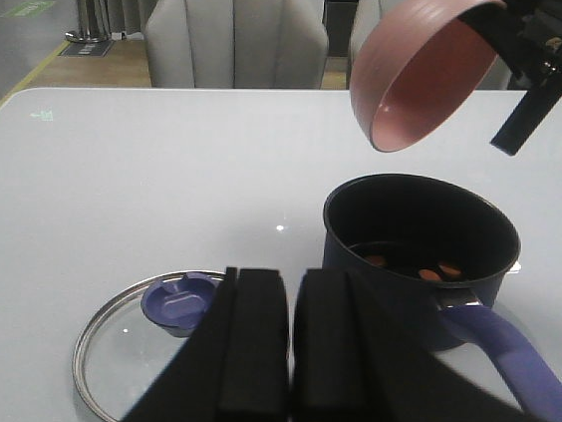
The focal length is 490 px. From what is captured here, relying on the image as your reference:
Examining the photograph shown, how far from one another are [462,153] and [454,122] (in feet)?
0.40

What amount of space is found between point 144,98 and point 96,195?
320mm

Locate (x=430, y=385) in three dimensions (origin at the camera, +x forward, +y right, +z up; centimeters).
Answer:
(7.0, 2.1, -2.5)

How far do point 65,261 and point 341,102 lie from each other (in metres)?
0.58

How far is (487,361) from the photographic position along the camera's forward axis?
0.42 m

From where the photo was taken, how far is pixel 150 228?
558mm

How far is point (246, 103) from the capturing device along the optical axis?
88.4 cm

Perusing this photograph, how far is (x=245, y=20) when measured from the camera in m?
1.33

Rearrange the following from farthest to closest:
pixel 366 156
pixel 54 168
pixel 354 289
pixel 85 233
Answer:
pixel 366 156, pixel 54 168, pixel 85 233, pixel 354 289

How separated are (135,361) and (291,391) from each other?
35.2 cm

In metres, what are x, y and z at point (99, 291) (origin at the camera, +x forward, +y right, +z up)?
(0.472, -0.171, -0.076)

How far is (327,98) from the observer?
92.3cm

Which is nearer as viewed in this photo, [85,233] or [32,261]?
[32,261]

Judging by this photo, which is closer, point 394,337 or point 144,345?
point 394,337

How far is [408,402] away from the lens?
67mm

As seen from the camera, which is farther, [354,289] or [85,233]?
[85,233]

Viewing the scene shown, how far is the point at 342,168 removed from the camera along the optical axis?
697mm

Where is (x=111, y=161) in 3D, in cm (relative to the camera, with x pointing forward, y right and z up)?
(68.3, -23.5, 6.9)

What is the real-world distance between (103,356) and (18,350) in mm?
70

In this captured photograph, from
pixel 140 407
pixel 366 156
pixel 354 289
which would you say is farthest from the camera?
pixel 366 156

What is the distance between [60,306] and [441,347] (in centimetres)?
33.8

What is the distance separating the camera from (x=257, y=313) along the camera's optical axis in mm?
94

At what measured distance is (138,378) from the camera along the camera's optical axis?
0.39 metres
